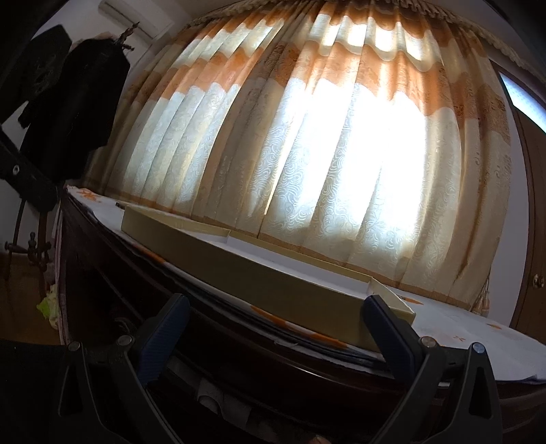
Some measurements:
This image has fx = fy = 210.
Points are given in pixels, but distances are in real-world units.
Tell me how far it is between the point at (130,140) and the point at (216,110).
The distance of the point at (130,140) from the point at (216,110) is about 0.623 metres.

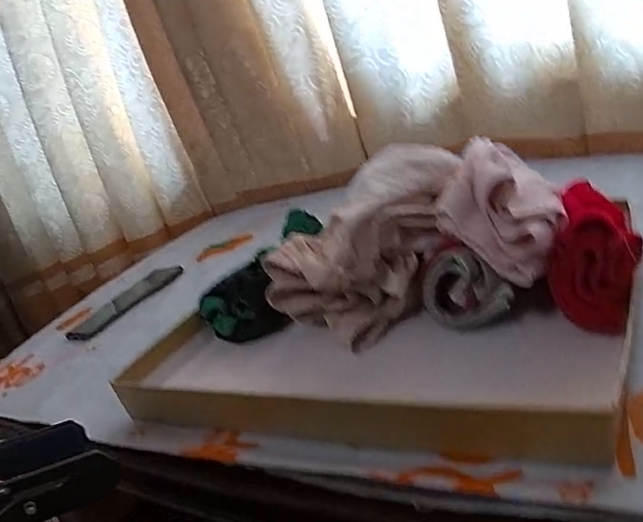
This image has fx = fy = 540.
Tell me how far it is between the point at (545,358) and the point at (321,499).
The distance of the point at (545,358) from the point at (321,499) is about 0.128 metres.

